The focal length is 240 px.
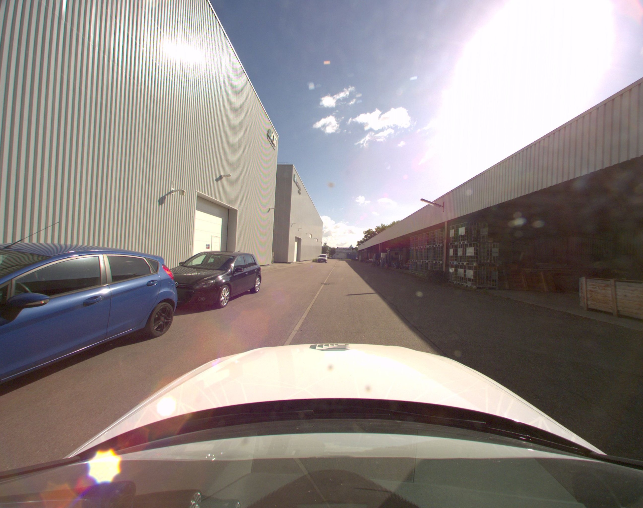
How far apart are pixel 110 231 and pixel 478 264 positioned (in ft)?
52.8

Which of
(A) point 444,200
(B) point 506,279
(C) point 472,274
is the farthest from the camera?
(A) point 444,200

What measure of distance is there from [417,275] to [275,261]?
2147cm

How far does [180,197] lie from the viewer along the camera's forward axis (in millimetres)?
11339

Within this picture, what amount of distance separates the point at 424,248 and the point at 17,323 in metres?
20.2

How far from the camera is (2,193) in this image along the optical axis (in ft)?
17.9

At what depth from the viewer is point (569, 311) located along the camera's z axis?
6.85 meters

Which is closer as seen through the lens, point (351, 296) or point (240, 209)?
point (351, 296)

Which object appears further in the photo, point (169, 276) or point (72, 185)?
point (72, 185)

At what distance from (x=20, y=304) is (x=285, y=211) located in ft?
112

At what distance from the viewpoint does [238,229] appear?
58.3ft

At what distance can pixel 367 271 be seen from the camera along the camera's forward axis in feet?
83.7

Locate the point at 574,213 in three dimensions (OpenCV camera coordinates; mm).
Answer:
(16376, -2552, 15823)

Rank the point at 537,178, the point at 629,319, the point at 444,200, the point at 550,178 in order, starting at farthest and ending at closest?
the point at 444,200 > the point at 537,178 > the point at 550,178 > the point at 629,319

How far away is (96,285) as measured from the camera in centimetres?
301

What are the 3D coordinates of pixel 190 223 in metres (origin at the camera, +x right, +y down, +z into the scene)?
(-6.87, -1.45, 12.17)

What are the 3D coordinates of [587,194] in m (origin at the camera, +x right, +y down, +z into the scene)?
(13.37, -2.95, 12.32)

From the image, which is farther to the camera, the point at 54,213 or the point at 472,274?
the point at 472,274

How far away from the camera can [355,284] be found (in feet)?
43.5

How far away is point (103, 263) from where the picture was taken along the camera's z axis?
3.25 metres

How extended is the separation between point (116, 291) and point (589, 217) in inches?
980

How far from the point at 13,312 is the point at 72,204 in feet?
21.6

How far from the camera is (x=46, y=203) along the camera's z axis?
20.4ft
